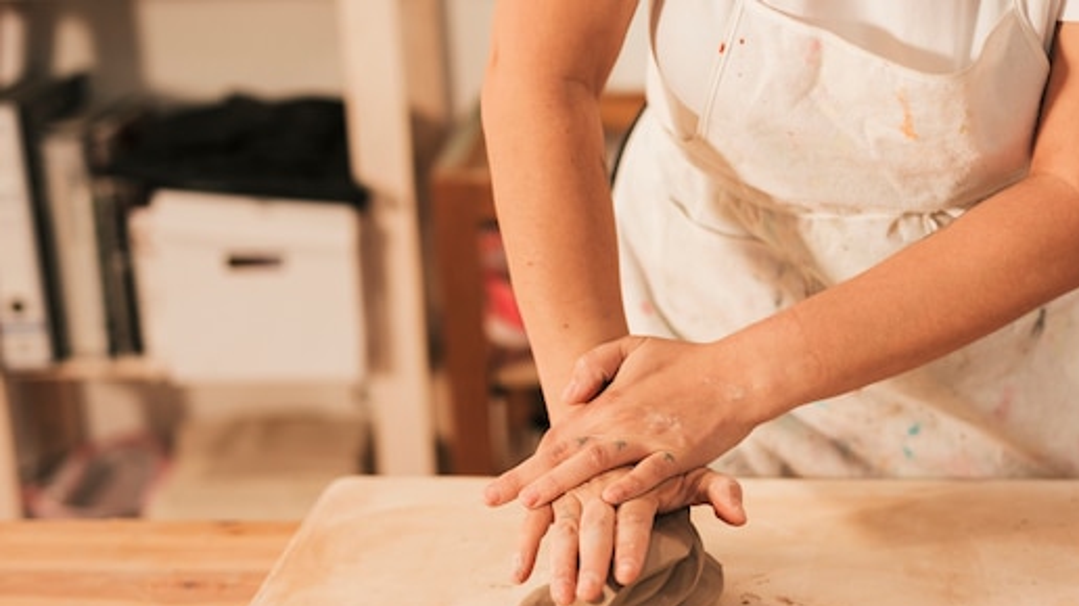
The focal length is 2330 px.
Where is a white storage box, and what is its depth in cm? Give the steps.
Location: (249, 287)
Endpoints: (132, 255), (362, 316)
Size in the image = sqrt((362 - 132)**2 + (316 - 255)**2) = 238 px
Physical size ~ 34.0 cm
Distance = focal length * physical size / size in the image = 2330 * 34.0 / 238 = 332.9 cm
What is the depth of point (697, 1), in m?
2.147
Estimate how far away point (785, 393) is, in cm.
202.6
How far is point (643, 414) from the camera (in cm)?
201.7
